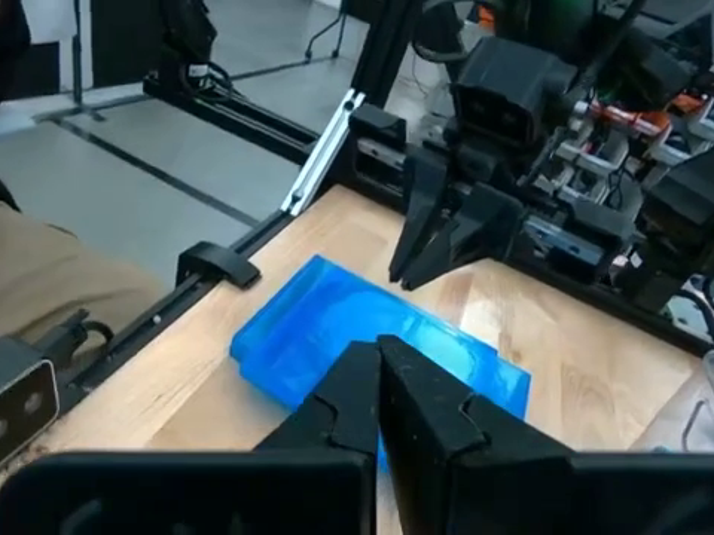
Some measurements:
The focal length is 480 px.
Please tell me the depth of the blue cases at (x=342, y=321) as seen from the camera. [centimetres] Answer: 34.3 centimetres
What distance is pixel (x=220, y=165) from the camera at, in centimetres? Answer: 230.9 centimetres
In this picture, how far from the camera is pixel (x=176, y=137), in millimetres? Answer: 2389 millimetres
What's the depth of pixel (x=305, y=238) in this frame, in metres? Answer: 0.462 metres
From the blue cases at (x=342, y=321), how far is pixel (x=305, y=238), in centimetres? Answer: 14.1 centimetres
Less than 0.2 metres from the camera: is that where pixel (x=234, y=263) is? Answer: no
